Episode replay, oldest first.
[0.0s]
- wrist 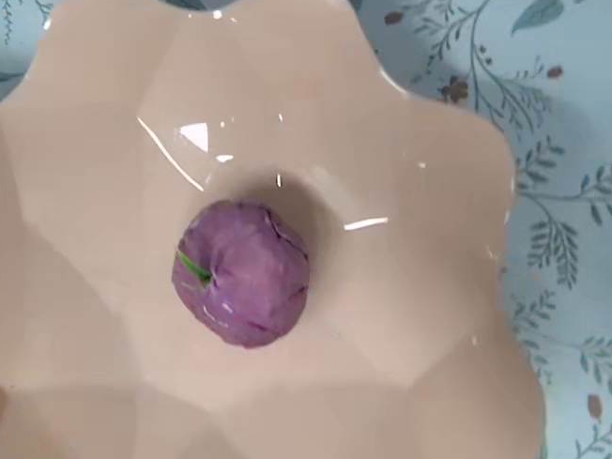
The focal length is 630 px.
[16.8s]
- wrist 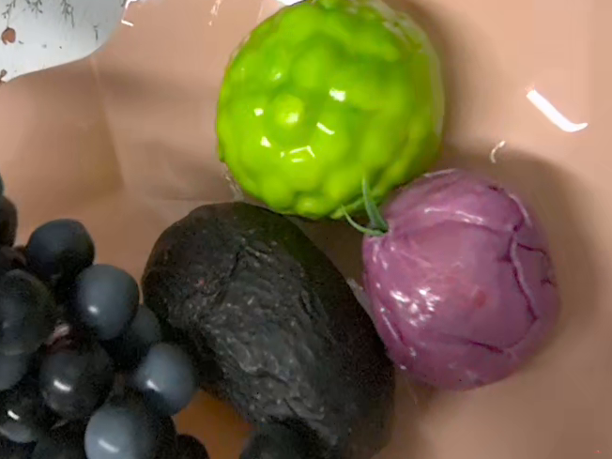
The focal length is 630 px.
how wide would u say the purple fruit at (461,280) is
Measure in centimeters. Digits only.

4.8

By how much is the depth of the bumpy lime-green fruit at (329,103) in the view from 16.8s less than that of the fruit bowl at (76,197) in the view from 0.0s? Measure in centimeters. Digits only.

11.3

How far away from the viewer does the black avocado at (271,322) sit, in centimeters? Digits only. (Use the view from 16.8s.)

17.5

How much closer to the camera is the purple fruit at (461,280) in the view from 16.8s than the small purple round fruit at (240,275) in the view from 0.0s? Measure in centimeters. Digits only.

7.9

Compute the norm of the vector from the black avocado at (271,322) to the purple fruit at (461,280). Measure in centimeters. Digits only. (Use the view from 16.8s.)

5.2

